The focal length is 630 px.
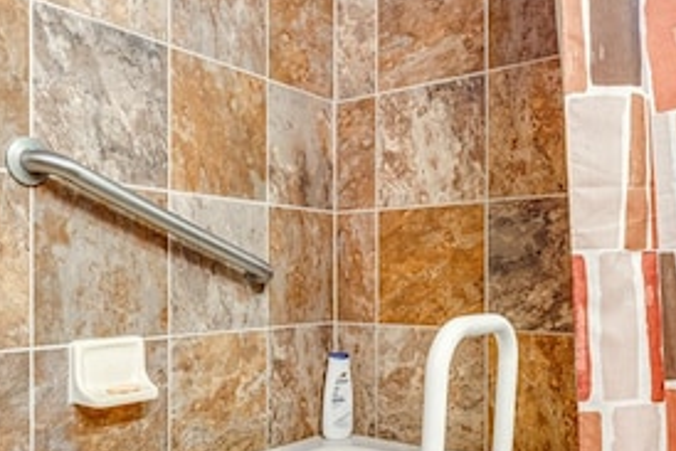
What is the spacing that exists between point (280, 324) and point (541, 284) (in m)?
0.56

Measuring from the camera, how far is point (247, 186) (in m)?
1.33

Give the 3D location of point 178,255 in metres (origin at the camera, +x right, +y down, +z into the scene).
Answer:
(-0.30, 0.06, 1.17)

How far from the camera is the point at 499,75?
135 centimetres

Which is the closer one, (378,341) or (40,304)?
(40,304)

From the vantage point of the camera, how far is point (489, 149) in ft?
4.43

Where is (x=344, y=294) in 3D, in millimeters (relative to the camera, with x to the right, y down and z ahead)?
(10, 177, 1535)

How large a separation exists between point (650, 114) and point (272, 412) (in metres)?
0.93

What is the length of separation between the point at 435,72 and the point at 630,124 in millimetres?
651

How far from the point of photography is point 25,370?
36.5 inches

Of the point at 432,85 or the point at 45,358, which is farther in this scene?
the point at 432,85

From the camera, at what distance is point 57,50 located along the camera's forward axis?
1.01 meters

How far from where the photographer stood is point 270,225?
4.53 ft

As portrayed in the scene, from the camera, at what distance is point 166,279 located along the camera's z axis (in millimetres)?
1148

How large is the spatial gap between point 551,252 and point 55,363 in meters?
0.93

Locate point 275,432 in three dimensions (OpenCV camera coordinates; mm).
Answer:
(-144, 467, 1360)

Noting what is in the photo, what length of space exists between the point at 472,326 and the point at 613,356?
225mm

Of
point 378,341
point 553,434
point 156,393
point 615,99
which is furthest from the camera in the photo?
point 378,341

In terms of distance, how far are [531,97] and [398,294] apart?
501 millimetres

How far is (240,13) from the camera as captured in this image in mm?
1343

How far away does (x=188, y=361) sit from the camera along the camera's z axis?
118 cm

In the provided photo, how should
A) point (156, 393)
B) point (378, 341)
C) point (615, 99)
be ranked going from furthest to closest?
point (378, 341), point (156, 393), point (615, 99)

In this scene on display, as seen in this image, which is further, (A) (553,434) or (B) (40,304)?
(A) (553,434)
